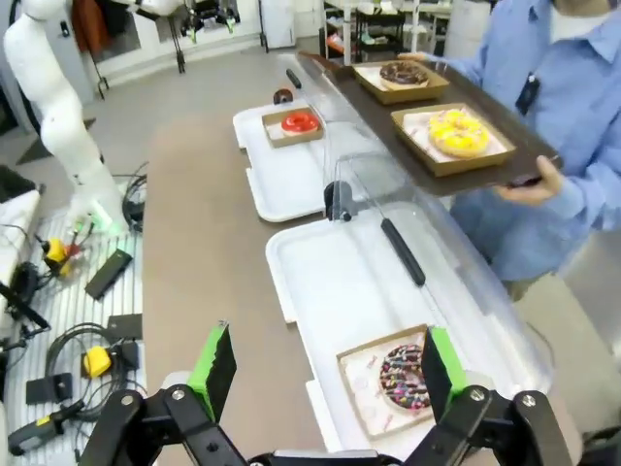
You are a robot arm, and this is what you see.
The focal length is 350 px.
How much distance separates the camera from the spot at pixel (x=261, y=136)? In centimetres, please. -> 87.1 cm
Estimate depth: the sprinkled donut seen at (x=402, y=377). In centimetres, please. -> 42.2 cm
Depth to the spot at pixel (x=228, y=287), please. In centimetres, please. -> 58.8 cm
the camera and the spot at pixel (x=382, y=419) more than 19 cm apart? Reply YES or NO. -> YES
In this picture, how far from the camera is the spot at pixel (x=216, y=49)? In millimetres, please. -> 3610 mm
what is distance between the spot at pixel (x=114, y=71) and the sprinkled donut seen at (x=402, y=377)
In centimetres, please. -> 437.0 cm
